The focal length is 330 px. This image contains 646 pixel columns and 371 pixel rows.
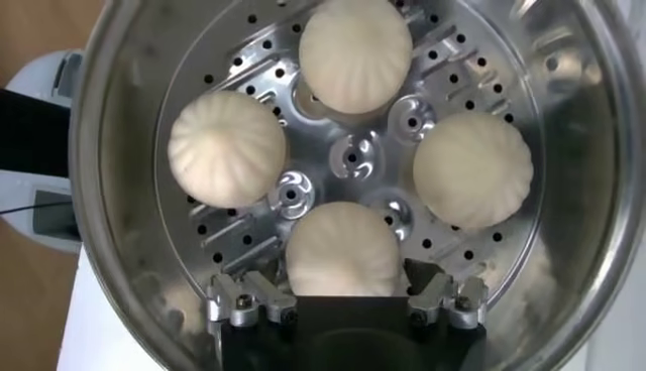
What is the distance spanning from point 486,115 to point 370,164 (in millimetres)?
81

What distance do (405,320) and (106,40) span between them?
20.5cm

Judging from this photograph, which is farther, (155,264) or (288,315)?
(155,264)

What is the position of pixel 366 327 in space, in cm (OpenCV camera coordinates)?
(1.7, 6.1, 14.4)

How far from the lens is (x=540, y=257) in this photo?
212 mm

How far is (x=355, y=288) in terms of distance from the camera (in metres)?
0.220

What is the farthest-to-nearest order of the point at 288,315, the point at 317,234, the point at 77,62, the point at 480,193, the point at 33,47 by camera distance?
the point at 33,47 → the point at 77,62 → the point at 317,234 → the point at 480,193 → the point at 288,315

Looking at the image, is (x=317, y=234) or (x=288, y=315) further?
(x=317, y=234)

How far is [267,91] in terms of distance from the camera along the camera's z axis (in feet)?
0.796

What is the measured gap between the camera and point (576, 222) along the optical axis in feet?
0.629

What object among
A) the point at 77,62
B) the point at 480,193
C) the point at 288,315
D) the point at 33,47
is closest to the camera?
the point at 288,315

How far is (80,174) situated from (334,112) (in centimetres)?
15.8

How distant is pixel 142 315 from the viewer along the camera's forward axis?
0.543 ft

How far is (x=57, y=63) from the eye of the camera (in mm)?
887

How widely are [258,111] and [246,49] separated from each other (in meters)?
0.069

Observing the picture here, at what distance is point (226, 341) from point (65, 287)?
4.397ft

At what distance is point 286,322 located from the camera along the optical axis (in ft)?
0.478

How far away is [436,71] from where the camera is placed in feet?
0.784

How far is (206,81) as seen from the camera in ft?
0.802

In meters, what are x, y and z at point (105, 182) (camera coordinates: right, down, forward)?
(-0.122, -0.002, 0.180)

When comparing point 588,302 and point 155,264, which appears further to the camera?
point 155,264

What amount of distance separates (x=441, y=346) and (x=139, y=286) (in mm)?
155

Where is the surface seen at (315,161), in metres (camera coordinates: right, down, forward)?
(-0.008, -0.018, 0.239)
